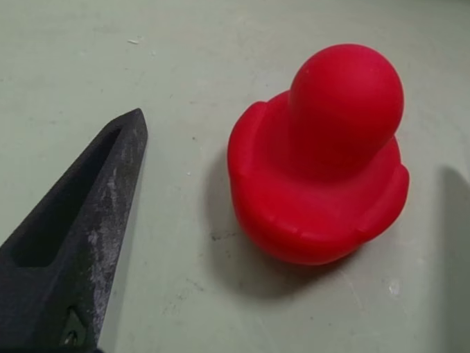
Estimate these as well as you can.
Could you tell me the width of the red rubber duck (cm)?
4.3 centimetres
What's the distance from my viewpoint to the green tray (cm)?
14.5 centimetres
